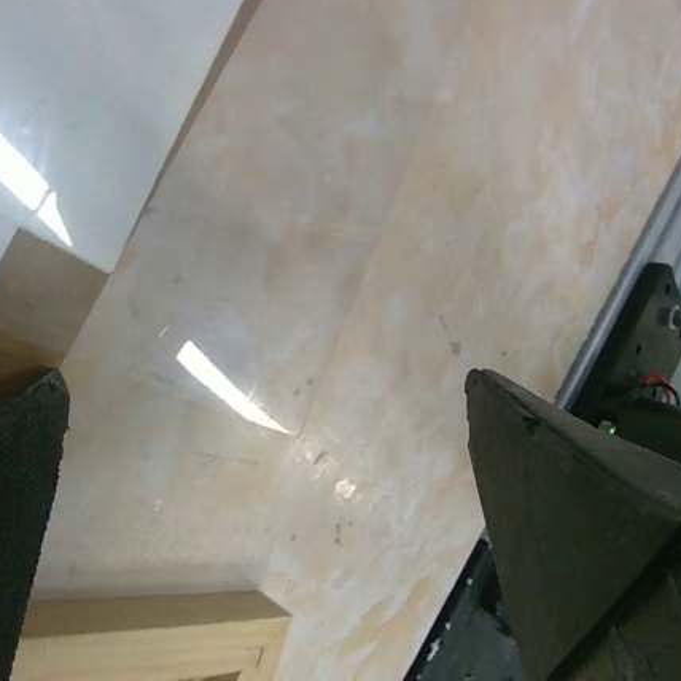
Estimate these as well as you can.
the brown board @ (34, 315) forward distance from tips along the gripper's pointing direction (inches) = 0.4
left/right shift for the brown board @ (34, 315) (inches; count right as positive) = -1.9
